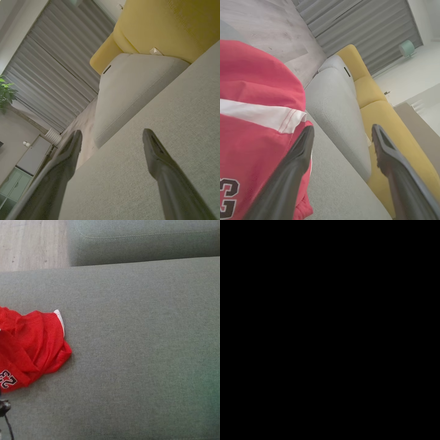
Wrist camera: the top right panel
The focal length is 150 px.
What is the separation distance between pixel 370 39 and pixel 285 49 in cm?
247.4

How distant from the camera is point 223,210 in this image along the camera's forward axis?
13.2cm

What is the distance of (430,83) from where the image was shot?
75.57 inches

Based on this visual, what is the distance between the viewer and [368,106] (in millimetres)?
1740

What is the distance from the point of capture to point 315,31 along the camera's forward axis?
340.6 cm

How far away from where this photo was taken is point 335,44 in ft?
11.52

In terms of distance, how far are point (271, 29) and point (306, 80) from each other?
591mm

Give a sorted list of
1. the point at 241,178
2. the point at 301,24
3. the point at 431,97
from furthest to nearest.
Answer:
the point at 301,24
the point at 431,97
the point at 241,178

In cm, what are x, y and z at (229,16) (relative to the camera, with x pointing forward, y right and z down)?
(101.9, -65.4, -61.2)

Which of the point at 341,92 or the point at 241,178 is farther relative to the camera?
the point at 341,92

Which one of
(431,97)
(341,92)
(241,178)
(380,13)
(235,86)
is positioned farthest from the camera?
(380,13)

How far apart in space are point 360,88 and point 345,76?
611mm

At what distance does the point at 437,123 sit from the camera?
1.65 metres

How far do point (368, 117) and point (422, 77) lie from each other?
131.6 cm

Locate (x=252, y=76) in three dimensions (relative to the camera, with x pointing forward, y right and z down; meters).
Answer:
(0.197, -0.098, -0.042)

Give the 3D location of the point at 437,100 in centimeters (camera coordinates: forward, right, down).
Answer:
(188.5, 143.9, -13.2)

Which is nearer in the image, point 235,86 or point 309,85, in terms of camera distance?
point 235,86

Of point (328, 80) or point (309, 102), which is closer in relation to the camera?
point (309, 102)

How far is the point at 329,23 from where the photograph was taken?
333.0cm

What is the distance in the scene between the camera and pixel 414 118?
62.48 inches

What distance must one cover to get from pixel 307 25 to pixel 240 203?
12.417 feet

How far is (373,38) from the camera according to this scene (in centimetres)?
339.1

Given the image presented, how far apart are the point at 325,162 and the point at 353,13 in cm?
362.8
